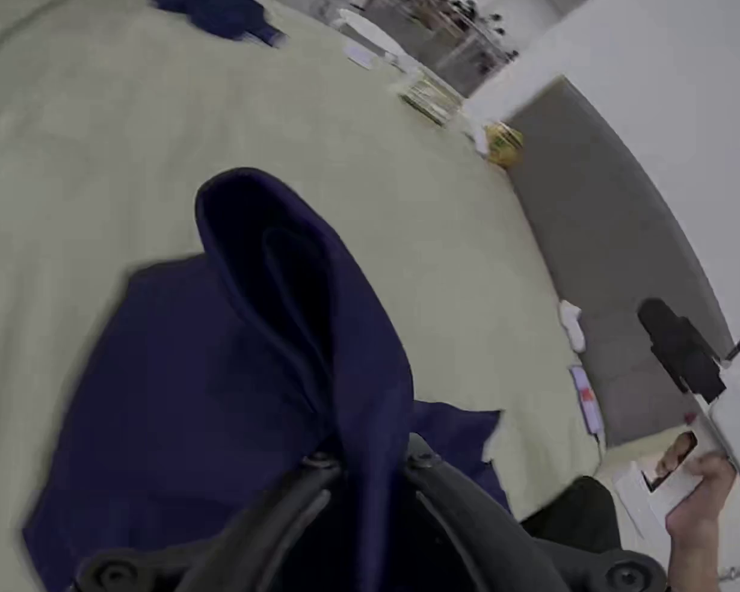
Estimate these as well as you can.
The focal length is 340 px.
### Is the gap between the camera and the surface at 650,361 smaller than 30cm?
No.

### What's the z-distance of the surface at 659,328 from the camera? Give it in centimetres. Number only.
26.3

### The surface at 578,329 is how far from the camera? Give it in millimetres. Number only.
729

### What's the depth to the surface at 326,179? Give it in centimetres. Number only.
43.9

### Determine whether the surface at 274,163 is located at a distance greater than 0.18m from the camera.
Yes.

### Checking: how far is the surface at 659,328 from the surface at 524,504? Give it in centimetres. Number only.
28.7

